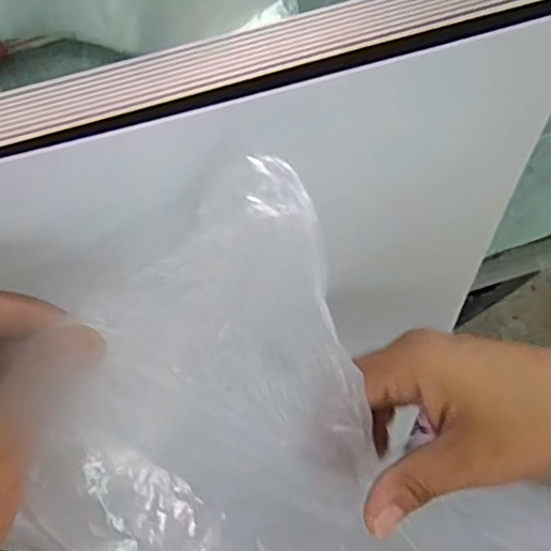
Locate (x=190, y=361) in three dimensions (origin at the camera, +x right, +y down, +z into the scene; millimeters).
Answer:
(-32, 31, 223)

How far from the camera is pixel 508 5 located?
249 mm

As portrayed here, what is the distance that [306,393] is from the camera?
247 mm

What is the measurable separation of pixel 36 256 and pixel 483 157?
0.196 m

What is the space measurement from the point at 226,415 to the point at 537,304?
48.49 inches

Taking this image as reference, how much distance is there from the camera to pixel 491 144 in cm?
28.4

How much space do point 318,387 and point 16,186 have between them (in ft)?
0.448

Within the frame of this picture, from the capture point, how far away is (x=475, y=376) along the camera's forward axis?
26.2cm

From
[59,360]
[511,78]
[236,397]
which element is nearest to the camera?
[59,360]

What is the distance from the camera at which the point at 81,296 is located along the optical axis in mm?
213

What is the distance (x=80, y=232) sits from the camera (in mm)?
215

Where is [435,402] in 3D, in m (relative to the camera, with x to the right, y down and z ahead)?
(0.062, 0.051, 0.263)

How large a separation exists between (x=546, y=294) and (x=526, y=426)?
1.171m

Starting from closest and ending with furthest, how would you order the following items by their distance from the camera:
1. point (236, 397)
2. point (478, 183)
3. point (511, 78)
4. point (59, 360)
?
point (59, 360), point (236, 397), point (511, 78), point (478, 183)

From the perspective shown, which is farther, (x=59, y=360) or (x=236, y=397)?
(x=236, y=397)

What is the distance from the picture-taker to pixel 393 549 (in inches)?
10.75

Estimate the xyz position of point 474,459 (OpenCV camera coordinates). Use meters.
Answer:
(0.075, 0.072, 0.258)

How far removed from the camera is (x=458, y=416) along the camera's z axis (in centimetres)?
26.0

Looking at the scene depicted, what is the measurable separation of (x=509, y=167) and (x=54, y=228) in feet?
0.658

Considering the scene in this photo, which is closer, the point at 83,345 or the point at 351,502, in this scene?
the point at 83,345

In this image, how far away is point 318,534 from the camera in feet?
0.840
